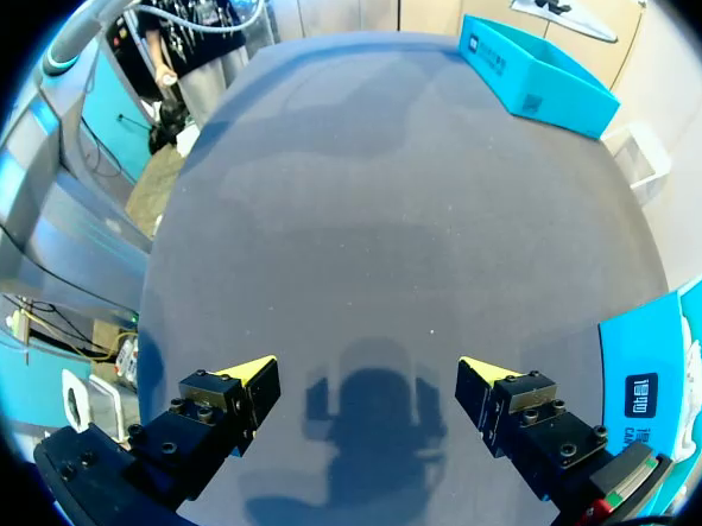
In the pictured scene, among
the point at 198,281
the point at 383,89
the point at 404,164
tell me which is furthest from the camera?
the point at 383,89

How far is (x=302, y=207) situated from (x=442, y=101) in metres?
0.333

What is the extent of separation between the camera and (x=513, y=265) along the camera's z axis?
24.6 cm

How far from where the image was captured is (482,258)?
0.254 meters

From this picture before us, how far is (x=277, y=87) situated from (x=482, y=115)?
0.438m

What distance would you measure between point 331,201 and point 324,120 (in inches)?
7.01

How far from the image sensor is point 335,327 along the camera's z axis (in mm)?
243

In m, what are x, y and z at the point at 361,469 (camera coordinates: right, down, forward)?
(0.006, 0.202, 0.184)

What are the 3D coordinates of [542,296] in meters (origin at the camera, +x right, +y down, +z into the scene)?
(0.222, 0.037, 0.228)

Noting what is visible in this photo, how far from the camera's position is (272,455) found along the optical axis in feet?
0.640

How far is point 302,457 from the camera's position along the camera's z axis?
0.193 meters

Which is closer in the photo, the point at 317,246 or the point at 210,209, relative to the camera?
the point at 317,246

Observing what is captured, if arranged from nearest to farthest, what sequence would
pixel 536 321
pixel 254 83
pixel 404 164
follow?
pixel 536 321 → pixel 404 164 → pixel 254 83

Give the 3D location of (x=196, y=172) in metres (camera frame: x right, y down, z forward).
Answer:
(-0.275, -0.160, 0.362)

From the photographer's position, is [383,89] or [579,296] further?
[383,89]

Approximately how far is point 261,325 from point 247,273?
65 mm

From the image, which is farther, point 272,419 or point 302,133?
point 302,133

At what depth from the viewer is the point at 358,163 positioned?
1.056ft

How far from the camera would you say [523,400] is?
0.184 feet

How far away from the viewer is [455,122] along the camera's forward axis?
1.136 feet

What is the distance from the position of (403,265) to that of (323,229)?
9.9cm

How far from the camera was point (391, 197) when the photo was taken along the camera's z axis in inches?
11.60

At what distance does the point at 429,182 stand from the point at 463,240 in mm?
90
